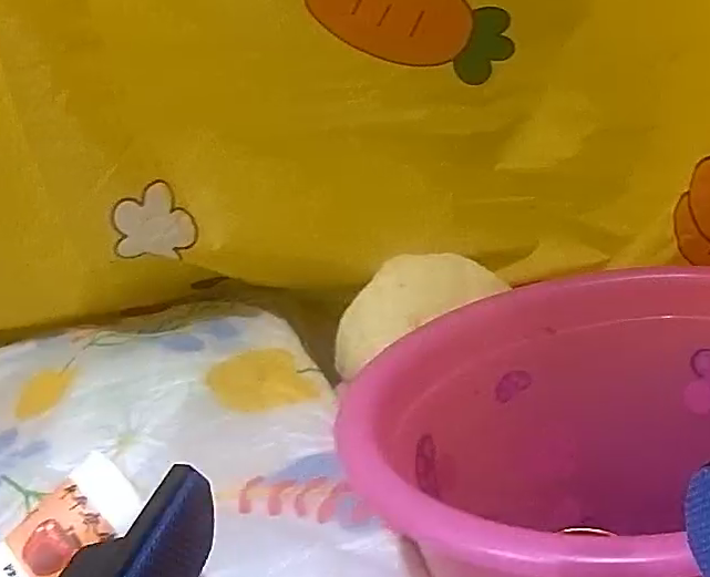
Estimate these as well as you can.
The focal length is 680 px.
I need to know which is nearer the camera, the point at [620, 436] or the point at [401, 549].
The point at [401, 549]

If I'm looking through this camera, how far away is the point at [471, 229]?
59.2 cm

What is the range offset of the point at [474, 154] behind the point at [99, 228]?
10.5 cm

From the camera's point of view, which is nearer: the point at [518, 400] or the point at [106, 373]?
The point at [518, 400]

